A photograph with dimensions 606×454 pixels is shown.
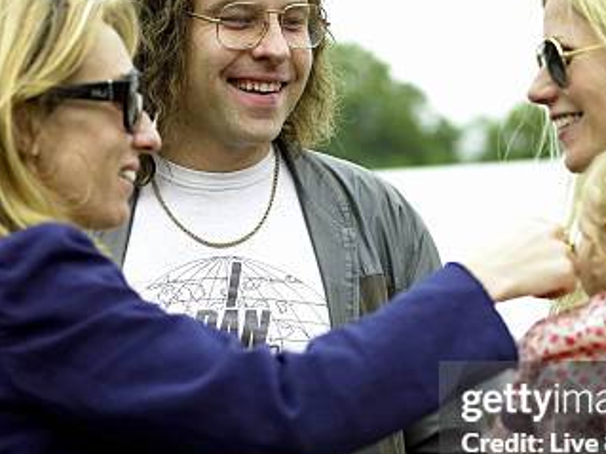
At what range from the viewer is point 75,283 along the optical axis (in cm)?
207

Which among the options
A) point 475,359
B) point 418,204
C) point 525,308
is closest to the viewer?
point 475,359

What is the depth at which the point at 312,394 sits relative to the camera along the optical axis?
6.78ft

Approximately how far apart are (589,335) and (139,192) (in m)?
1.50

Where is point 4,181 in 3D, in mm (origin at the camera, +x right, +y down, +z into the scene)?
(-416, -63, 2252)

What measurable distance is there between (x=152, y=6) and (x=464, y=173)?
5.16m

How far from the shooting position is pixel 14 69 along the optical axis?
2.27 metres

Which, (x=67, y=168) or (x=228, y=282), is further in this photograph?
(x=228, y=282)

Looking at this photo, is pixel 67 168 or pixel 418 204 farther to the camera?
pixel 418 204

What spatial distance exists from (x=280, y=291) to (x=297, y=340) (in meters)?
0.12

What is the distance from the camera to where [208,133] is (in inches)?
136

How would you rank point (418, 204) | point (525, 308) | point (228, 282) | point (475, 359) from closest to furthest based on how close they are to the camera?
point (475, 359) → point (228, 282) → point (525, 308) → point (418, 204)

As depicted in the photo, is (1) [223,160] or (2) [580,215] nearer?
(2) [580,215]

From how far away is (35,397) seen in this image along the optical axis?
6.77ft

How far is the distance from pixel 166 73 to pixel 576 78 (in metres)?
1.20

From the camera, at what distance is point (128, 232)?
333 centimetres

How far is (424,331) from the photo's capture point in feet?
6.92

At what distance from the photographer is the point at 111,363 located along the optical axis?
6.71ft

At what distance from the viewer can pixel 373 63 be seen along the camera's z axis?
184 feet

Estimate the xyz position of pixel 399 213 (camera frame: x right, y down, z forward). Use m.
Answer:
(0.21, -0.03, 3.54)

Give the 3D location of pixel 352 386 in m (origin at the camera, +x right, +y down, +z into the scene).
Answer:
(0.06, 0.21, 2.07)

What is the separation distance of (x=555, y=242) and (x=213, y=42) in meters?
1.36

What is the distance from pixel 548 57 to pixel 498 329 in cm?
63
